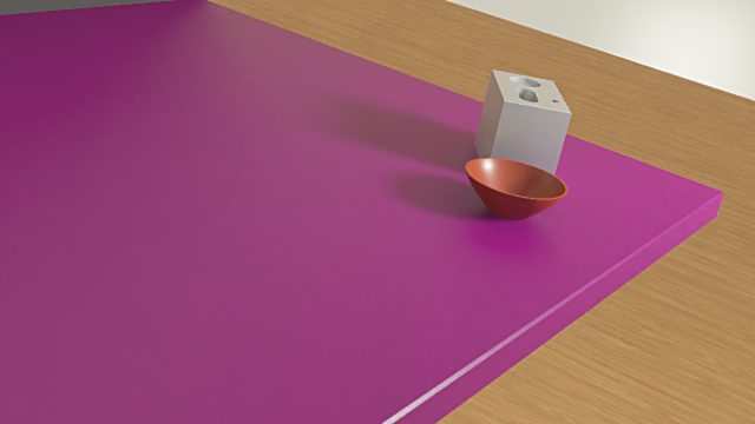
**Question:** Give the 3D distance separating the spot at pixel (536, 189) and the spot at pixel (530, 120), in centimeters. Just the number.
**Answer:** 6.5

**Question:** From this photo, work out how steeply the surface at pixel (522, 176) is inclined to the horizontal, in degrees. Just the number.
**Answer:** 53

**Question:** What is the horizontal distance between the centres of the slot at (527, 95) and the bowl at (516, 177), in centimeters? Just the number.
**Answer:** 10.0

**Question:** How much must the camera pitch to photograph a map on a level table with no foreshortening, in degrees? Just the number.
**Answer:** 67

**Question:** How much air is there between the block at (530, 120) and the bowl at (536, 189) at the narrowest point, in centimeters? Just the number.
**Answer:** 2.4

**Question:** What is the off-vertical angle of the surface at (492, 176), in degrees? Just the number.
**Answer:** 40

